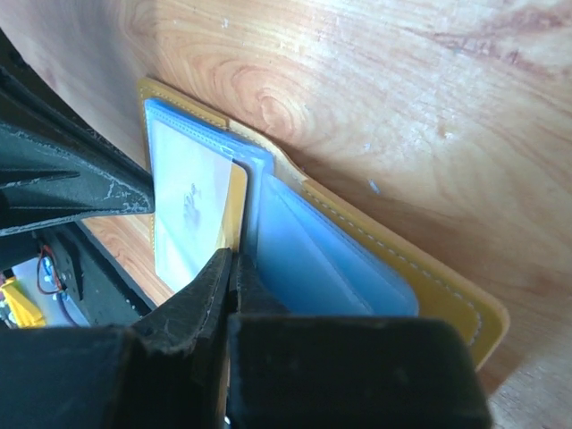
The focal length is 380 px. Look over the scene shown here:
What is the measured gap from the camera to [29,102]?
0.144 metres

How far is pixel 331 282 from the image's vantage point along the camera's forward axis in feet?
0.388

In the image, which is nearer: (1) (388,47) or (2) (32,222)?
(1) (388,47)

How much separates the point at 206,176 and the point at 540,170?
0.329ft

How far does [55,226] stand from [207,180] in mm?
290

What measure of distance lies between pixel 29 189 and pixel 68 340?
6.30 inches

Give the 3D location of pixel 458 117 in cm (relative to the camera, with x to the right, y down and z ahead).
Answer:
(3.7, -2.1, 8.7)

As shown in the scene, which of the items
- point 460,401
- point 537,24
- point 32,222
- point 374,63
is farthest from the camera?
point 32,222

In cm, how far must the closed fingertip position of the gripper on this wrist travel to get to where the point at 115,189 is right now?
6.3

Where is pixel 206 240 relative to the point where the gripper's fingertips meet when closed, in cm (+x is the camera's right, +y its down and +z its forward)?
(-1.1, -0.6, 0.5)

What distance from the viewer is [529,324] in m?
0.093

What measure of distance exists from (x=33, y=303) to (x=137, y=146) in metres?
0.621

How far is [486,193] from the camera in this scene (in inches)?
3.51

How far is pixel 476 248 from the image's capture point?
0.311 ft

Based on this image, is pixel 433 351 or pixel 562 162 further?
pixel 562 162

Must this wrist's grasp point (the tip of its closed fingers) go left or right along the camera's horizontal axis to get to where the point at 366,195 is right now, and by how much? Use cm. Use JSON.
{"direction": "right", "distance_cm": 4.3}

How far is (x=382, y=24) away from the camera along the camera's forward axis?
90mm

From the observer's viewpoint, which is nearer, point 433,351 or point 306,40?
point 433,351

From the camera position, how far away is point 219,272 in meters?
0.118

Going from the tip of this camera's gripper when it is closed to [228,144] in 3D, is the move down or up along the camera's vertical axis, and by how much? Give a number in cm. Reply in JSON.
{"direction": "up", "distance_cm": 4.1}

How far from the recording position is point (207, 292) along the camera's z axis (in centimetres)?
9.9

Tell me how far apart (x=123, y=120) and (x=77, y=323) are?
33.1 cm

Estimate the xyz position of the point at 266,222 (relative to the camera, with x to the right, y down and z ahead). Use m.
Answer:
(-0.007, 0.003, 0.131)

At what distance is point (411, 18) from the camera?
86 millimetres

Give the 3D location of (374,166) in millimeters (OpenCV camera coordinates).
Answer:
(23, -13, 105)

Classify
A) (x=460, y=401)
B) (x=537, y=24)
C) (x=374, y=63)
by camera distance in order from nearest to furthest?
1. (x=460, y=401)
2. (x=537, y=24)
3. (x=374, y=63)

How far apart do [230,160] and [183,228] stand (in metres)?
0.049
